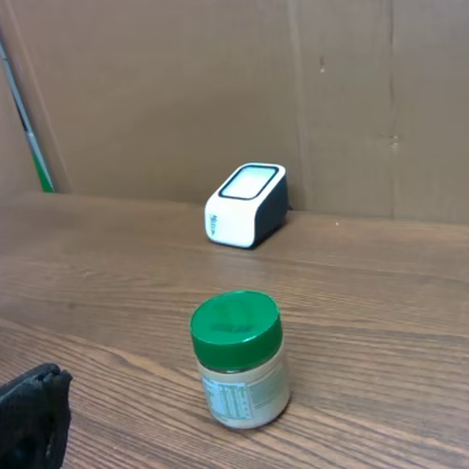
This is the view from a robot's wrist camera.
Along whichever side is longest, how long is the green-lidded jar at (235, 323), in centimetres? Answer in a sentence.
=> The actual length of the green-lidded jar at (235, 323) is close to 10.1 centimetres.
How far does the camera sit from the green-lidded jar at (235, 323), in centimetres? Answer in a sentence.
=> Looking through the camera, the green-lidded jar at (235, 323) is about 30.1 centimetres away.
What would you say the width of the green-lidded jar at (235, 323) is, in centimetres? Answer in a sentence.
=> The green-lidded jar at (235, 323) has a width of 6.2 centimetres.
